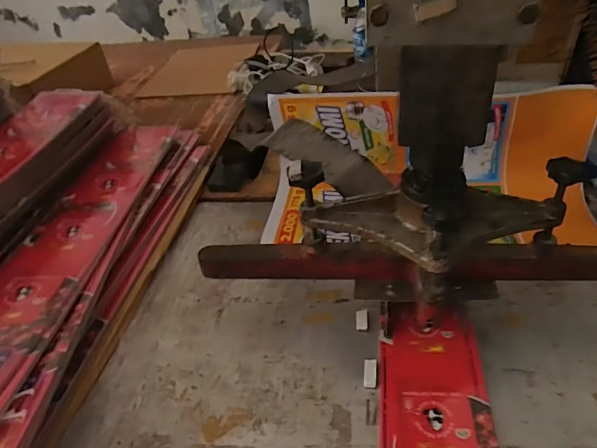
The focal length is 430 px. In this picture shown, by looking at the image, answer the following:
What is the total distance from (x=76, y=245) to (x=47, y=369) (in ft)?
0.599

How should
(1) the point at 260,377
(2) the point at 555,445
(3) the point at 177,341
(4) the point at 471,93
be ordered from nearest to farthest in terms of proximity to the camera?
(4) the point at 471,93 → (2) the point at 555,445 → (1) the point at 260,377 → (3) the point at 177,341

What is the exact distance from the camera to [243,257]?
1.607ft

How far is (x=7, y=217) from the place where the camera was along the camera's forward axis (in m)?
0.607

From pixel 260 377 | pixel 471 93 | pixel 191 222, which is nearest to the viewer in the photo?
pixel 471 93

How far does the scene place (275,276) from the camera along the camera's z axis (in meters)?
0.492

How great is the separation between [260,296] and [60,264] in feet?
0.783

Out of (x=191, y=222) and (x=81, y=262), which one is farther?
(x=191, y=222)

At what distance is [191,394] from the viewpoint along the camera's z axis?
0.458 metres

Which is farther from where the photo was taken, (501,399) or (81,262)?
(81,262)

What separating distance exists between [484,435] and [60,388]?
40.4cm

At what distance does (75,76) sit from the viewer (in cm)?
100.3

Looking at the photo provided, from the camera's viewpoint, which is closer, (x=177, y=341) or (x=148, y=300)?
(x=177, y=341)

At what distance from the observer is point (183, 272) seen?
600 mm

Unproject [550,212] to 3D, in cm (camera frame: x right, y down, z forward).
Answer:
(24.3, -1.1, 38.4)

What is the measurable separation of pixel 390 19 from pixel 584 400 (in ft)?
1.272

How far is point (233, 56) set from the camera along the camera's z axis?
1.373 metres

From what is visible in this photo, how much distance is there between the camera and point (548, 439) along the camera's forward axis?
0.362 metres

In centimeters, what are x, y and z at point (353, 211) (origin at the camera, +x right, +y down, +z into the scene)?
(5.6, -1.2, 42.4)

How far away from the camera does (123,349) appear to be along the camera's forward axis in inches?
20.22

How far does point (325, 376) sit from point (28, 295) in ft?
1.121

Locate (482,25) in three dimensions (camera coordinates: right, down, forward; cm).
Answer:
(12.5, -13.5, 27.5)

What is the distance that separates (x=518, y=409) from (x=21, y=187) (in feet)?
2.149
